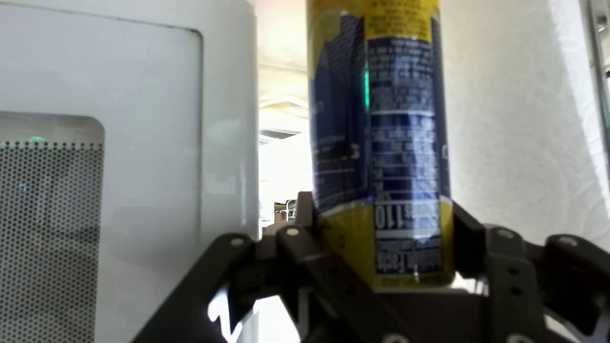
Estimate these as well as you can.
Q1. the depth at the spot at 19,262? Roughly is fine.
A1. 128 mm

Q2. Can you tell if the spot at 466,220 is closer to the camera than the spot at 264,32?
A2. yes

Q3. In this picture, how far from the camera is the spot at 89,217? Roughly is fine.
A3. 134 mm

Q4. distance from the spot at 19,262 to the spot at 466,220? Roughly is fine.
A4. 167 mm

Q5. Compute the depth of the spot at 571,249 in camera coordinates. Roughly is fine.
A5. 110 mm

